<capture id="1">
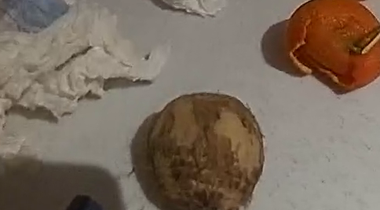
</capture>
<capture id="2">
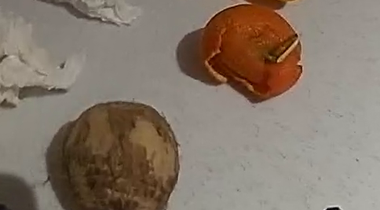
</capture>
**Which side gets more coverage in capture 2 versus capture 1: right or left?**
right

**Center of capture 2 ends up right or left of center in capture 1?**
right

